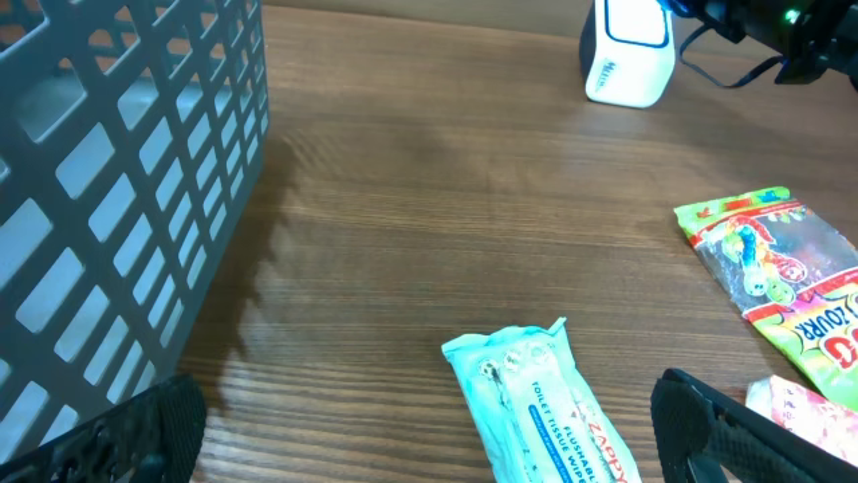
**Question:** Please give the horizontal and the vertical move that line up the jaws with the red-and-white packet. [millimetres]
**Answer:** 229 right, 135 down

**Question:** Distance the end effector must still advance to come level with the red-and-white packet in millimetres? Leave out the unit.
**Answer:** 115

